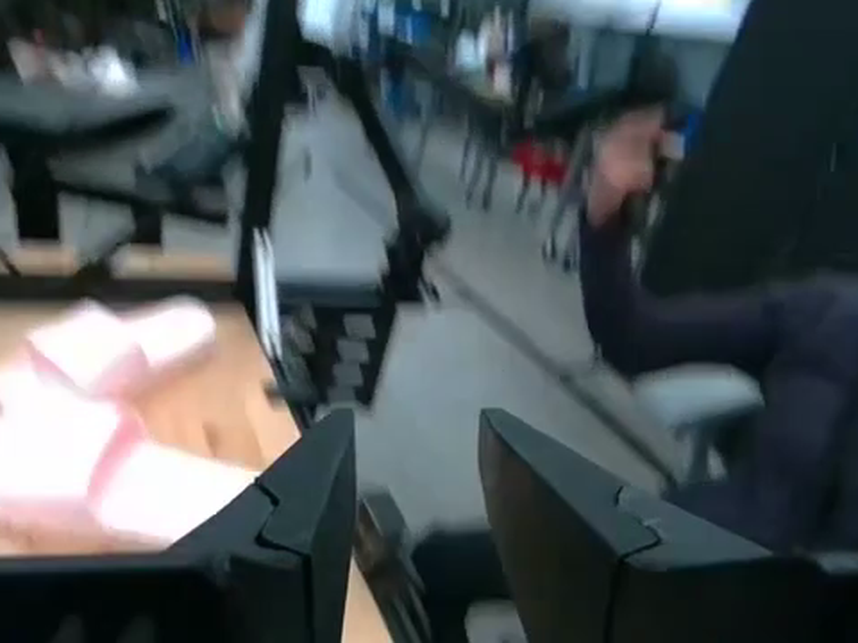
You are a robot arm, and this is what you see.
1. how far to strafe and how far to raise or lower to aim at the pink slide at pixel [67, 475]
Answer in mm. No need to be exact.
223 mm left, then 184 mm down
2. What's the remaining forward stroke to the pink slide at pixel [67, 475] in mm? No need to be exact.
252 mm
